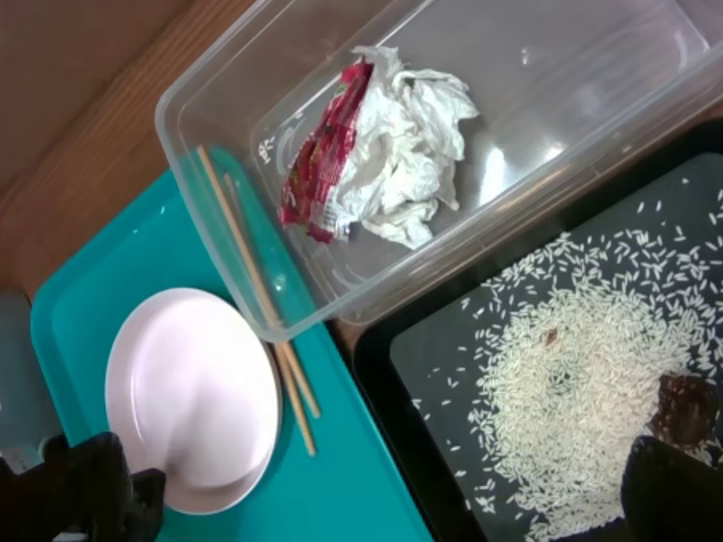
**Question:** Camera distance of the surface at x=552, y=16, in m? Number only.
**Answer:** 0.335

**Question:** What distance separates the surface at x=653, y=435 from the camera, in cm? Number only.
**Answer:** 30.1

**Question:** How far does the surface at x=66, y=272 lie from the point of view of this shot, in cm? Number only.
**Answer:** 51.7

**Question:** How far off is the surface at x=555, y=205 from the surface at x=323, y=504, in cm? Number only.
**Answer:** 27.7

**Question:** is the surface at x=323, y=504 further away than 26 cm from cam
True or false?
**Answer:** true

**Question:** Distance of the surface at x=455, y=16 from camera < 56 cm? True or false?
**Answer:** true

